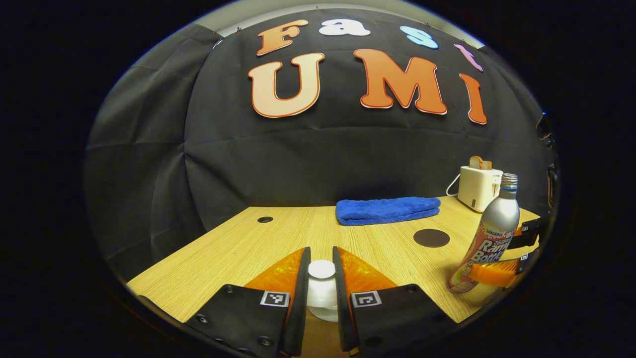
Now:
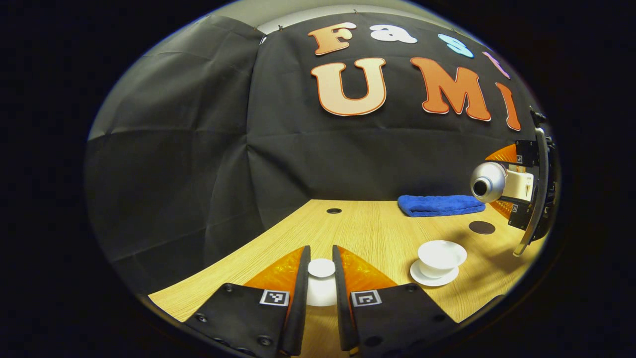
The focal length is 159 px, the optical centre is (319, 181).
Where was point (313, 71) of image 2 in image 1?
[250, 73]
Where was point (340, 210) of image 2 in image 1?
[271, 218]
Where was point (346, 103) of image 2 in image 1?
[277, 104]
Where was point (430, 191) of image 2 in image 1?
[373, 194]
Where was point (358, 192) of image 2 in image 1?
[292, 198]
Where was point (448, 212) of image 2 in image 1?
[390, 218]
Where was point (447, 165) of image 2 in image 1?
[393, 165]
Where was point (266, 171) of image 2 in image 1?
[202, 179]
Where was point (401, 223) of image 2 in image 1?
[330, 233]
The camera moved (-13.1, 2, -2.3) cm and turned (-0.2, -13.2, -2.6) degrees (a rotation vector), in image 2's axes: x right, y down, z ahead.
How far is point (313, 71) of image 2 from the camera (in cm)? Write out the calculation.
Match in image 1: (250, 73)
Lens distortion: too large to triangulate
Depth by eye ~ 57.7 cm
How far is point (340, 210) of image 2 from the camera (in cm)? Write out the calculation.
Match in image 1: (271, 218)
Lens distortion: too large to triangulate
Depth by eye ~ 58.4 cm
